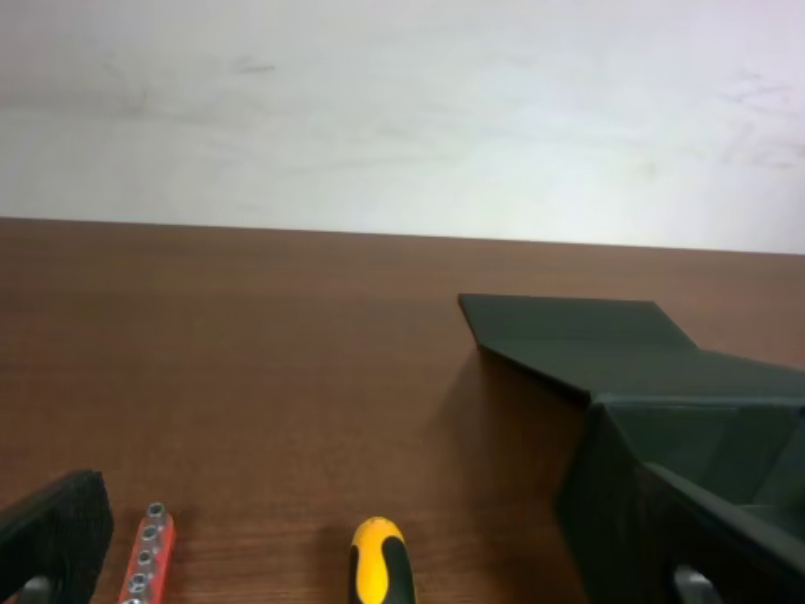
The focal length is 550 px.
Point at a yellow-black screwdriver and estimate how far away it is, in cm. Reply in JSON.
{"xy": [381, 571], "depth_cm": 23.5}
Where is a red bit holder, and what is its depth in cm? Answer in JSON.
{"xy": [151, 556], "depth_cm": 24.8}
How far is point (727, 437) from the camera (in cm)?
29.0
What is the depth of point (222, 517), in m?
0.29
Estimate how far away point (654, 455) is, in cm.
29.0
